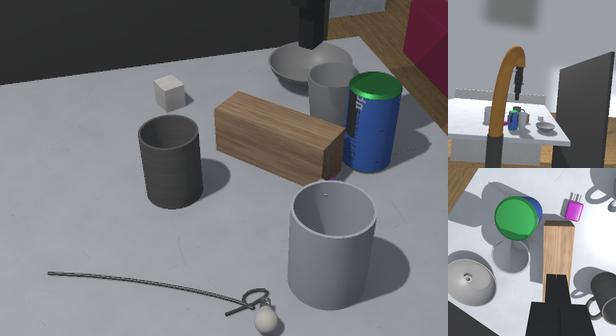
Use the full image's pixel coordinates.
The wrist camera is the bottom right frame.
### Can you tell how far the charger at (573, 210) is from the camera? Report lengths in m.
0.299 m.

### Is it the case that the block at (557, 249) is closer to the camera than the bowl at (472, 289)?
Yes.

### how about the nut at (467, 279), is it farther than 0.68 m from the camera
No.

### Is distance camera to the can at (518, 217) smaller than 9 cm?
No.

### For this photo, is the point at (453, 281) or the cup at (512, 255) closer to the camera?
The cup at (512, 255).

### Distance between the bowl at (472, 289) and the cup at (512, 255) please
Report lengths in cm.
17.9 cm.

